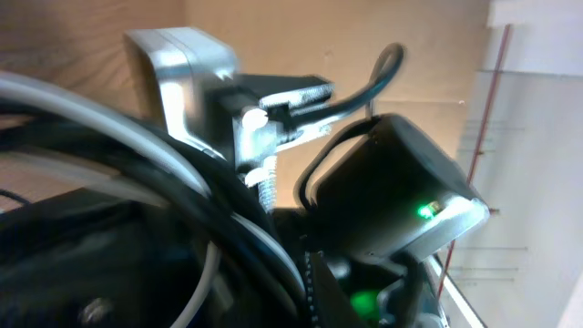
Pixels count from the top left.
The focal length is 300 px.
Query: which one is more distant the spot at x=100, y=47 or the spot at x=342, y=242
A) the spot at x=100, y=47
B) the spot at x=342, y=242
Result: A) the spot at x=100, y=47
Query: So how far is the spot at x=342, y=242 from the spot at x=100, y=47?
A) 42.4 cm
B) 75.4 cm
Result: A) 42.4 cm
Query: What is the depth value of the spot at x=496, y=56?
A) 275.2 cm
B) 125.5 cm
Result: A) 275.2 cm
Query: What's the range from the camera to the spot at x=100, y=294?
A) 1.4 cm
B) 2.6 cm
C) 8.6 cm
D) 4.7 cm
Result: C) 8.6 cm
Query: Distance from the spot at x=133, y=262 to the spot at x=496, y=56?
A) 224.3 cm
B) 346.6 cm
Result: B) 346.6 cm
